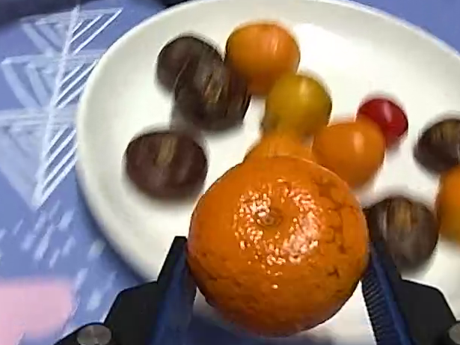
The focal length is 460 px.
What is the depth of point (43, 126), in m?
0.25
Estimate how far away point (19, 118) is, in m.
0.25
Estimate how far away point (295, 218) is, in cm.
10.6
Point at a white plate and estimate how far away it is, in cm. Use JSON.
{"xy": [410, 62], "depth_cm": 31.9}
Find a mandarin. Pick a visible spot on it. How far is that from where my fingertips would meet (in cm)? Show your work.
Where the fingertips would meet: pixel (282, 251), depth ≈ 13.1 cm
Mandarin: pixel (278, 242), depth ≈ 10.1 cm
Forward = object depth - fingertip depth = 10.1 - 13.1 = -3.0 cm
Right of the fingertips ≈ -0.1 cm
Down from the fingertips ≈ -1.0 cm
Straight-line distance = √(forward² + right² + down²) = √((-3.0)² + (-0.1)² + (-1.0)²) = 3.2 cm
